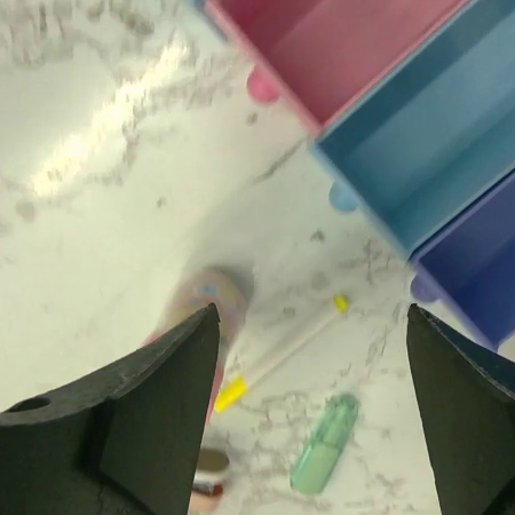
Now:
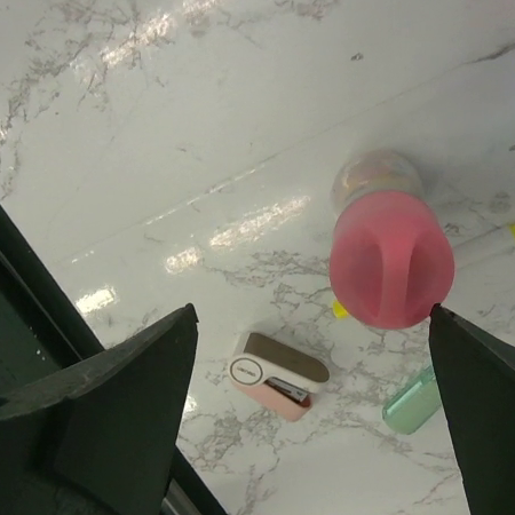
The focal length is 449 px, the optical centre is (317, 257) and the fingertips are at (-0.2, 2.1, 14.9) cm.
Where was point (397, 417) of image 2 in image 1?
[302, 481]
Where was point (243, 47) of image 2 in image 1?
[68, 218]
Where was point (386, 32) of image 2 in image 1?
[176, 179]
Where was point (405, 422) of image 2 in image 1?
[312, 484]
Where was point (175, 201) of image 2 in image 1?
[55, 351]
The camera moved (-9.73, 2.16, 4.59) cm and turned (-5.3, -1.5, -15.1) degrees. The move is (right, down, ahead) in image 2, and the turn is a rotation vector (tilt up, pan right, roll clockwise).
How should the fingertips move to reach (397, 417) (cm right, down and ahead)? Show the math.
Same point in image 1: (302, 481)
Lens distortion: small
Corrected for the turn = (302, 481) rotated by (5.3, 1.5, 15.1) degrees = (264, 422)
Shift in x = 264 − 397 = -133 px
Pixels from centre = 264 − 317 = -53 px
Depth = (focal length × move right − pixels from centre × move ahead) ÷ shift = (449 × (-9.73) − (-53) × 4.59) ÷ (-133) = (-4368.77 − (-243.27)) ÷ (-133) = -4125.5 ÷ (-133) = 31.0 cm
Right of the camera = (x − centre x) × depth ÷ focal length = (397 − 317) × 31.0 ÷ 449 = 5.5 cm
Down from the camera = (y − centre y) × depth ÷ focal length = (417 − 257) × 31.0 ÷ 449 = 11.0 cm
From the fingertips = (right, down, depth) − fingertips = (5.5, 11.0, 31.0) − (-0.2, 2.1, 14.9) = (5.7, 8.9, 16.1) cm
Would the fingertips close on that exact spot? no
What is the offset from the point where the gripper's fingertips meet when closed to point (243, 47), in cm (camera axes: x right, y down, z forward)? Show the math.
Same point in image 1: (68, 218)
Lens distortion: small
Corrected for the turn = (68, 218) rotated by (5.3, 1.5, 15.1) degrees = (103, 114)
Shift in x = 103 − 243 = -140 px
Pixels from centre = 103 − 317 = -214 px
Depth = (focal length × move right − pixels from centre × move ahead) ÷ shift = (449 × (-9.73) − (-214) × 4.59) ÷ (-140) = (-4368.77 − (-982.26)) ÷ (-140) = -3386.51 ÷ (-140) = 24.2 cm
Right of the camera = (x − centre x) × depth ÷ focal length = (243 − 317) × 24.2 ÷ 449 = -4.0 cm
Down from the camera = (y − centre y) × depth ÷ focal length = (47 − 257) × 24.2 ÷ 449 = -11.3 cm
From the fingertips = (right, down, depth) − fingertips = (-4.0, -11.3, 24.2) − (-0.2, 2.1, 14.9) = (-3.8, -13.4, 9.3) cm
Would the fingertips close on that exact spot? no
